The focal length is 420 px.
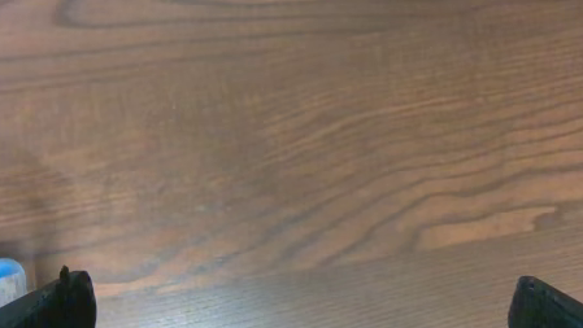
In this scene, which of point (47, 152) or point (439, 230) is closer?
point (439, 230)

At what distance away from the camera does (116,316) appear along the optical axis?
1.195 feet

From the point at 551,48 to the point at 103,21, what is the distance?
15.60 inches

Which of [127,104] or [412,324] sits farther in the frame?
[127,104]

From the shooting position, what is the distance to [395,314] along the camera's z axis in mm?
348

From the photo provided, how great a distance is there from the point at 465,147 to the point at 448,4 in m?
0.126

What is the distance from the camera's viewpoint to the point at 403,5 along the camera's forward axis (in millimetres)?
363

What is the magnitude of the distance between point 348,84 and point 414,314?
20.0 cm

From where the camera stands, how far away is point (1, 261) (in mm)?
358

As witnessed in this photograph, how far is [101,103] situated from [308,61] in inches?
7.37

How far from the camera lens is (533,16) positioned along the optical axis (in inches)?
13.96

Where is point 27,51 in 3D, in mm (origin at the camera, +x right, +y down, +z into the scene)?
(-240, -103, 384)

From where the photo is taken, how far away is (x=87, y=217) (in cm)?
37.1

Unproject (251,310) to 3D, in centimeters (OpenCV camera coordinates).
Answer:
(-3.3, 12.3, 35.7)

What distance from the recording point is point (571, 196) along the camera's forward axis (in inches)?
13.53

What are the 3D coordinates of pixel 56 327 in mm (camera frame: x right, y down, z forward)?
(-46, 32, 83)

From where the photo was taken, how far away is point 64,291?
0.288ft

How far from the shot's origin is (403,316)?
1.141 ft

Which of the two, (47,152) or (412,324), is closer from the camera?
(412,324)

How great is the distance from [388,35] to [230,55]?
140 millimetres

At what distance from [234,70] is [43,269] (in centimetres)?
24.0
